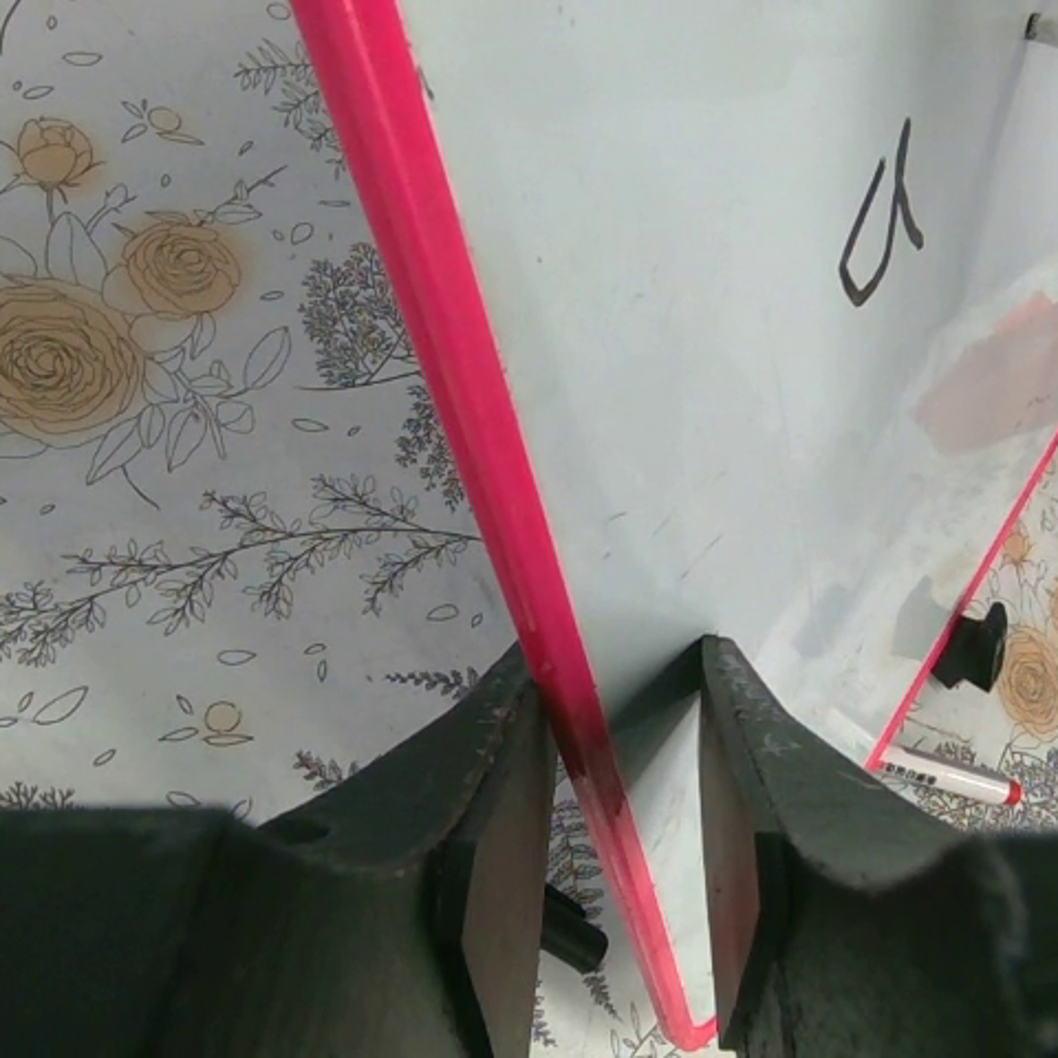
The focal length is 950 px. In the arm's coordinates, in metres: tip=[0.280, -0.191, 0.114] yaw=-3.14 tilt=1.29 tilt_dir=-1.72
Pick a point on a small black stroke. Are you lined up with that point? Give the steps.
Small black stroke: pixel (902, 199)
Going straight down, the gripper lands at: (623, 658)
Error right in the picture ≈ 0.027 m
Error up in the picture ≈ 0.069 m
Picture right, in the arm's axes = (cos(yaw), sin(yaw)) = (cos(-3.14), sin(-3.14)) = (-1.000, -0.002)
Picture up, in the arm's axes = (-sin(yaw), cos(yaw)) = (0.002, -1.000)
Move = error right · picture right + error up · picture up = 0.027 · (-1.000, -0.002) + 0.069 · (0.002, -1.000) = (-0.027, -0.069) m
New position = tip + move = (0.280, -0.191) + (-0.027, -0.069) = (0.253, -0.260) m
Distance to move = √((-0.027)² + (-0.069)²) = 0.074 m
Lined up (within 0.02 m)? 0.074 ≥ 0.02, so no
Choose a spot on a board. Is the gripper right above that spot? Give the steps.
Board: pixel (772, 225)
Going straight down, the gripper lands at: (623, 658)
Error right in the picture ≈ -0.006 m (measured in the arm's xy plane; from this camera angle, the point appears right of the landing spot)
Error up in the picture ≈ 0.043 m
Picture right, in the arm's axes = (cos(yaw), sin(yaw)) = (cos(-3.14), sin(-3.14)) = (-1.000, -0.002)
Picture up, in the arm's axes = (-sin(yaw), cos(yaw)) = (0.002, -1.000)
Move = error right · picture right + error up · picture up = -0.006 · (-1.000, -0.002) + 0.043 · (0.002, -1.000) = (0.006, -0.043) m
New position = tip + move = (0.280, -0.191) + (0.006, -0.043) = (0.286, -0.234) m
Distance to move = √(0.006² + (-0.043)²) = 0.043 m
Lined up (within 0.02 m)? 0.043 ≥ 0.02, so no
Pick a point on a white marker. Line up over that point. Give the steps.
White marker: pixel (946, 776)
Going straight down, the gripper lands at: (623, 658)
Error right in the picture ≈ 0.170 m
Error up in the picture ≈ 0.004 m
Picture right, in the arm's axes = (cos(yaw), sin(yaw)) = (cos(-3.14), sin(-3.14)) = (-1.000, -0.002)
Picture up, in the arm's axes = (-sin(yaw), cos(yaw)) = (0.002, -1.000)
Move = error right · picture right + error up · picture up = 0.170 · (-1.000, -0.002) + 0.004 · (0.002, -1.000) = (-0.170, -0.004) m
New position = tip + move = (0.280, -0.191) + (-0.170, -0.004) = (0.110, -0.195) m
Distance to move = √((-0.170)² + (-0.004)²) = 0.170 m
Lined up to begin with (within 0.02 m)? 0.170 ≥ 0.02, so no
